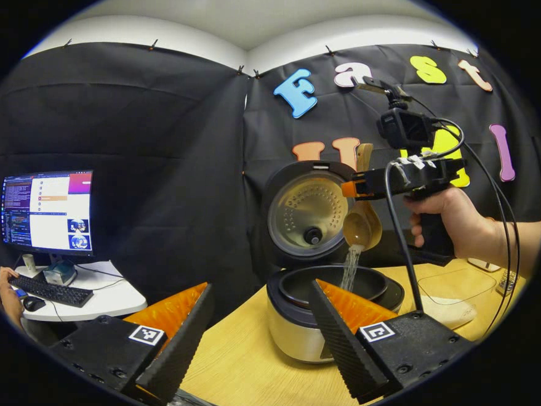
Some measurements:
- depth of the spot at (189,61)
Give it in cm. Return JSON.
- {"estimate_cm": 73.5}
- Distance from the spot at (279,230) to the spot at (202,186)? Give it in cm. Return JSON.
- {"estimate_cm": 62.1}
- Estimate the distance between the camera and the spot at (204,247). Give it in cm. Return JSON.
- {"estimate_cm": 86.1}
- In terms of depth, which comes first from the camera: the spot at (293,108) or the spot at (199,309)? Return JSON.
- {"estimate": "spot at (199,309)"}
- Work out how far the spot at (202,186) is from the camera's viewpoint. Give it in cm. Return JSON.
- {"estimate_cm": 88.1}
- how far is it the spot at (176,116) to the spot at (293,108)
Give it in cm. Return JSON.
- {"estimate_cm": 59.9}
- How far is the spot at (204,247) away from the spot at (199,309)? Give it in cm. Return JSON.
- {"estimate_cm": 82.0}
